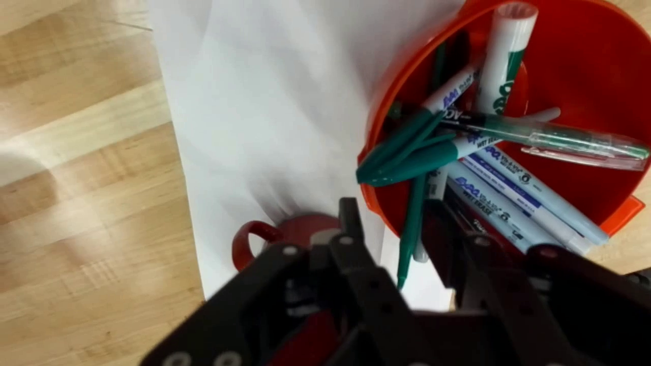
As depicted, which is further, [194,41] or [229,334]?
[194,41]

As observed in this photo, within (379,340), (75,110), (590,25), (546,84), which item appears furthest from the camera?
(75,110)

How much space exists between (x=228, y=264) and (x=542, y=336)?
0.850 ft

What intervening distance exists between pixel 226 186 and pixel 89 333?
201 mm

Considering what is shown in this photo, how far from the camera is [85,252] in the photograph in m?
0.291

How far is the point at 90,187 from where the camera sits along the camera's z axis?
264mm

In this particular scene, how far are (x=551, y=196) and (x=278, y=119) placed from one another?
0.163 meters

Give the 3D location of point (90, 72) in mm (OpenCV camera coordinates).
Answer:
(-143, -67, 227)

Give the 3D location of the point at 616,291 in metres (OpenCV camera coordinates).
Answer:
(0.077, 0.029, 0.100)

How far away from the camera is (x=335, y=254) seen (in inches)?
4.67

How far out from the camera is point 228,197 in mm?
273

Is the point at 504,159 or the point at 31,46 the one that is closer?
the point at 504,159

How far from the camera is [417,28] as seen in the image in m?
0.223

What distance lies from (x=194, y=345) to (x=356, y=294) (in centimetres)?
3.9

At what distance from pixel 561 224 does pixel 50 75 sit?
29.7cm

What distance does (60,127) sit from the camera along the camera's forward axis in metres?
0.243

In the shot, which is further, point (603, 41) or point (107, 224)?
point (107, 224)

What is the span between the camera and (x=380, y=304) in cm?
8.8

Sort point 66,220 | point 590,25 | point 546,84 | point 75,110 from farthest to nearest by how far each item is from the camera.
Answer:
point 66,220 → point 75,110 → point 546,84 → point 590,25

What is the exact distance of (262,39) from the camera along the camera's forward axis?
8.77 inches

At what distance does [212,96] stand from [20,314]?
0.867 ft

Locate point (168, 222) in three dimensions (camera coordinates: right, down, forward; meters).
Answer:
(-0.119, 0.030, 0.282)

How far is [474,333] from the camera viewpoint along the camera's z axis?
0.289ft
